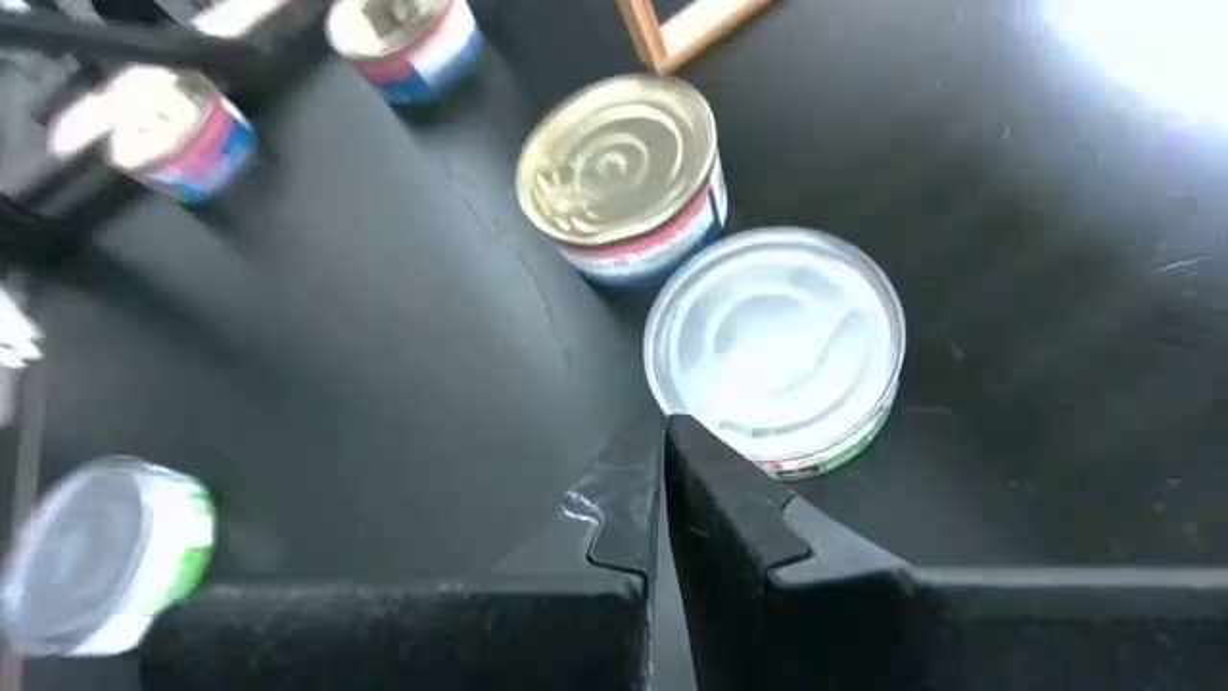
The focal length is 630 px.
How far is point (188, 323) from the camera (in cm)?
39.3
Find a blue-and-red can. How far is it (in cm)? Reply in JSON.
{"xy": [407, 39], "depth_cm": 37.3}
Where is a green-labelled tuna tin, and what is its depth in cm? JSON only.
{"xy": [112, 548], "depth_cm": 27.8}
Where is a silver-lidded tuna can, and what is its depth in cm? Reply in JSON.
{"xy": [620, 181], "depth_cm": 25.7}
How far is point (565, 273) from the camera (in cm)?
30.4
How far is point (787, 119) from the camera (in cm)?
29.9
